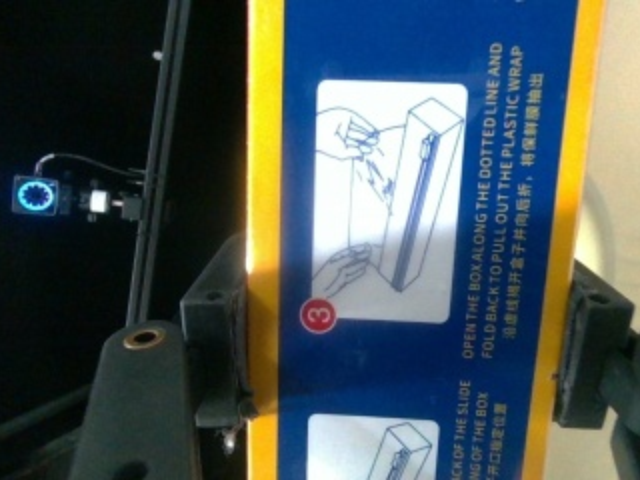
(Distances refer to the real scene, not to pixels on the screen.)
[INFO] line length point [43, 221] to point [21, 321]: 22 centimetres
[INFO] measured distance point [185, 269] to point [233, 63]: 45 centimetres
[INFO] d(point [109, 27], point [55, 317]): 60 centimetres
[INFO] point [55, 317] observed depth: 94 centimetres
